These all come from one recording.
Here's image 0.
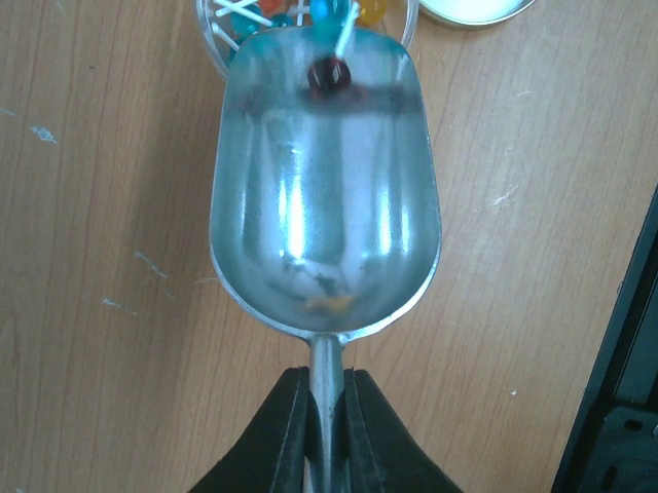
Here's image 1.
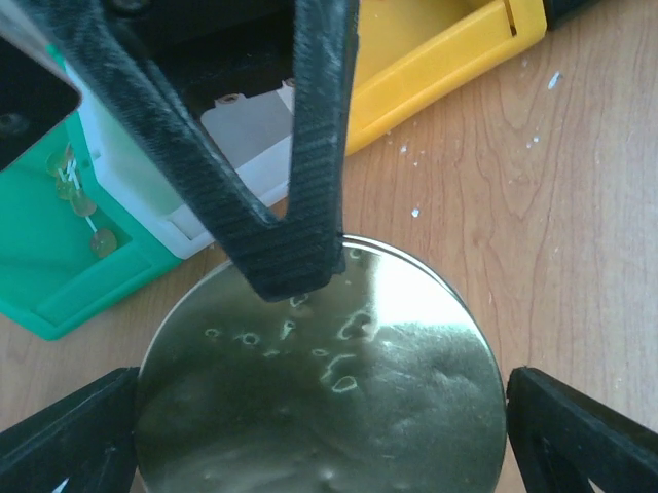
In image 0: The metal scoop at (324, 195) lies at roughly 10.6cm from the camera.
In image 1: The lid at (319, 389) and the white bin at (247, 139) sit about 23.2cm from each other.
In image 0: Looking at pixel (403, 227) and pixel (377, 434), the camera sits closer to pixel (377, 434).
